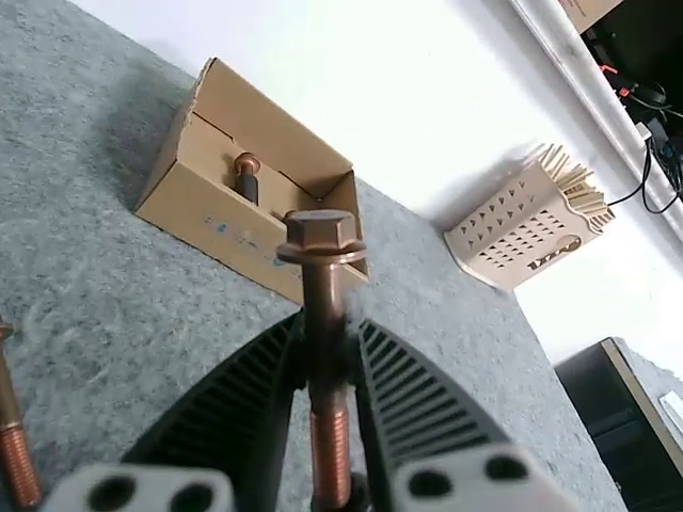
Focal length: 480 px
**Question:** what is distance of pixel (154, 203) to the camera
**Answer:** Roughly 27.6 centimetres.

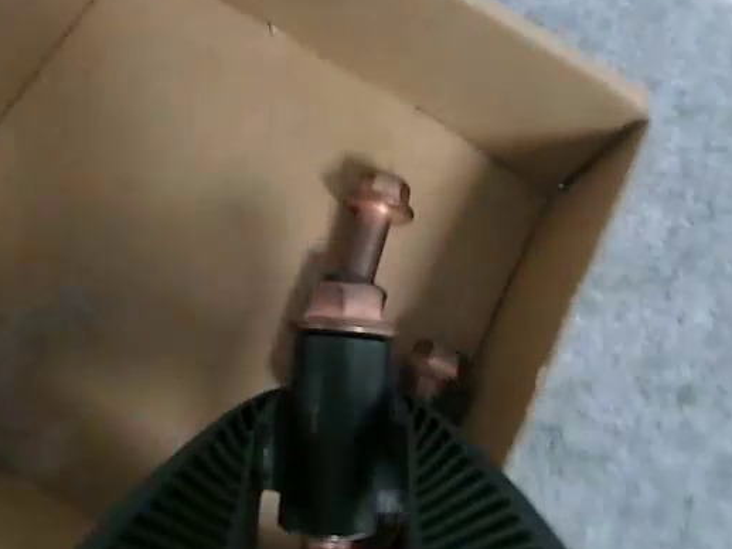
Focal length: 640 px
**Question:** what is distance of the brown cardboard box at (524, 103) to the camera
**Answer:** Roughly 16.9 centimetres.

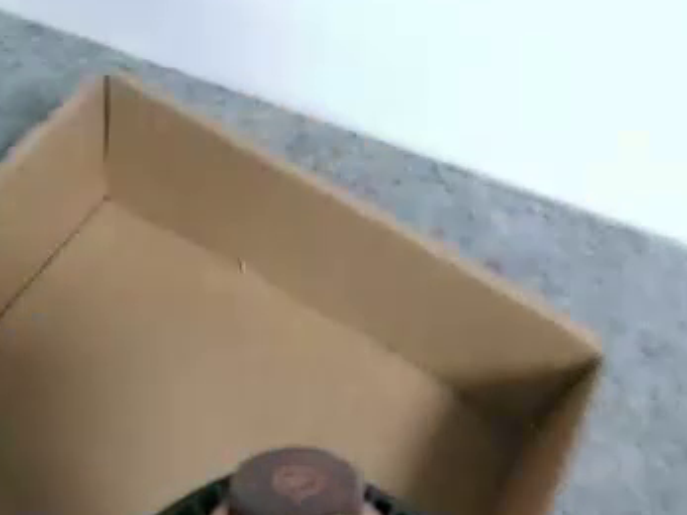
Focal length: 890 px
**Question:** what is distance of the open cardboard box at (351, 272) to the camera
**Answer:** Roughly 24.8 centimetres.

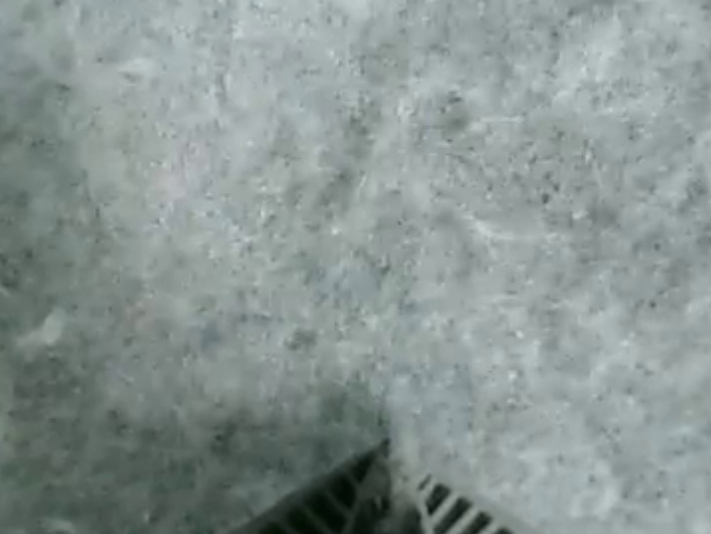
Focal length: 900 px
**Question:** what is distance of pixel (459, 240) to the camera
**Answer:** Roughly 13.1 centimetres.

